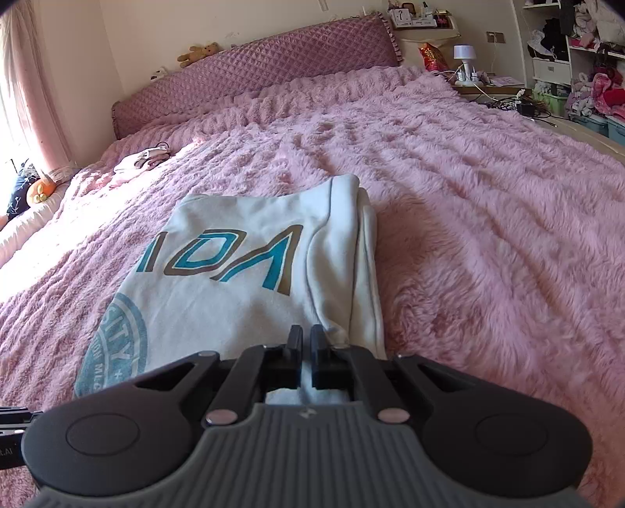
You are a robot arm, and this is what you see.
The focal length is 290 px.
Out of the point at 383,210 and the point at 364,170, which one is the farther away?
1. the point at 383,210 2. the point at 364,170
2. the point at 364,170
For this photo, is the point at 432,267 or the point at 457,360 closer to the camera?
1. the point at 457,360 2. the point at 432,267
1. the point at 457,360
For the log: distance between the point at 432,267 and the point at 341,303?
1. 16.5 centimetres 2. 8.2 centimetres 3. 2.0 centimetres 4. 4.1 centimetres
2. 8.2 centimetres
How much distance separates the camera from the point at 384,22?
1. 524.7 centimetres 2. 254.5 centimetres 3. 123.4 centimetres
3. 123.4 centimetres
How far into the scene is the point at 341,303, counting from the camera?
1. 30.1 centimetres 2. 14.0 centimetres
2. 14.0 centimetres
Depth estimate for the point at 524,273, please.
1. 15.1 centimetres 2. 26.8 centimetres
1. 15.1 centimetres
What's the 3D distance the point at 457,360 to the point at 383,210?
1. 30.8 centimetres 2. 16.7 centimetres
2. 16.7 centimetres
